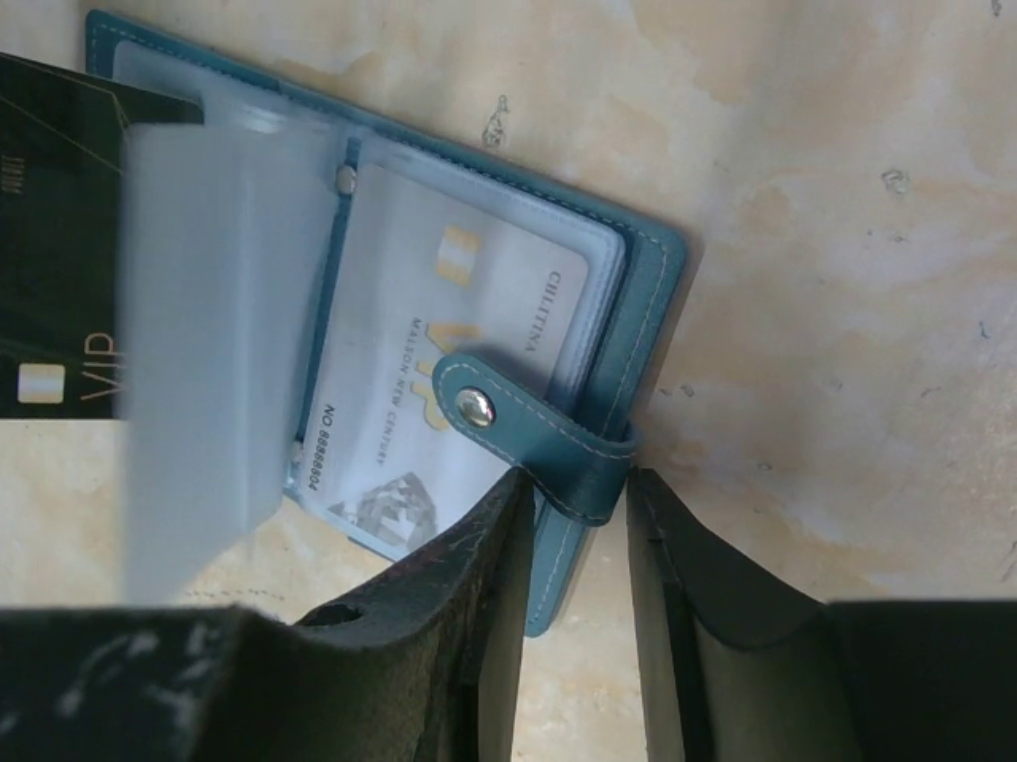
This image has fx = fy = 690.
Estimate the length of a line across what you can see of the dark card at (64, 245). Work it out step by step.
Physical span ≈ 8.1 cm
Opposite edges: (64, 70), (64, 418)
Apparent span = 418 - 70 = 348 px
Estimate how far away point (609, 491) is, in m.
0.140
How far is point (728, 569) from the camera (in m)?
0.090
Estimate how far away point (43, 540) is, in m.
0.238
